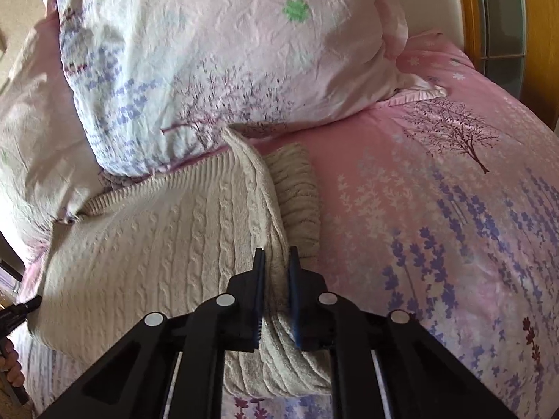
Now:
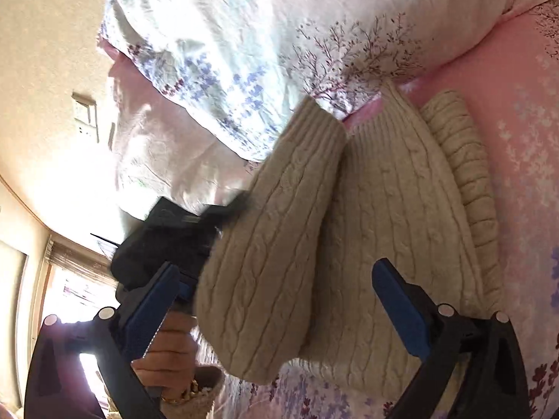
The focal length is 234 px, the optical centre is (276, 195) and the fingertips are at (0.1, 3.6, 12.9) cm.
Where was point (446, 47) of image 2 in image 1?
[312, 114]
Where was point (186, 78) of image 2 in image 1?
[91, 64]
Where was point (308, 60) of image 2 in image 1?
[195, 89]
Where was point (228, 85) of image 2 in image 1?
[119, 87]
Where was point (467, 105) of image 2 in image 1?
[312, 159]
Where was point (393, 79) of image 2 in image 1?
[256, 128]
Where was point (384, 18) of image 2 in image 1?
[272, 76]
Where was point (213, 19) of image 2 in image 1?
[145, 22]
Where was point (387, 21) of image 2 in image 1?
[273, 79]
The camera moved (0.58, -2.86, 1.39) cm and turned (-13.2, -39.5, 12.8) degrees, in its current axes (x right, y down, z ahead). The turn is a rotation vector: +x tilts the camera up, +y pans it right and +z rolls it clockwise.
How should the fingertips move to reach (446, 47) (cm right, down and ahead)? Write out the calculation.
Match in image 1: (312, 114)
Lens distortion: too large to triangulate
Estimated depth ≈ 11.6 cm
Right of the camera ≈ 13.0 cm
Down from the camera ≈ -11.3 cm
From the fingertips = (right, down, depth) − fingertips = (13.0, -11.3, 11.6) − (0.1, 3.6, 12.9) = (12.9, -14.9, -1.3) cm
If I closed now, would that point be between the fingertips? no
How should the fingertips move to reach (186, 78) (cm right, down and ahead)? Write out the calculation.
Match in image 1: (91, 64)
Lens distortion: too large to triangulate
Estimated depth ≈ 23.0 cm
Right of the camera ≈ -10.3 cm
Down from the camera ≈ -13.4 cm
From the fingertips = (right, down, depth) − fingertips = (-10.3, -13.4, 23.0) − (0.1, 3.6, 12.9) = (-10.4, -17.0, 10.1) cm
If I closed now, would that point be between the fingertips? no
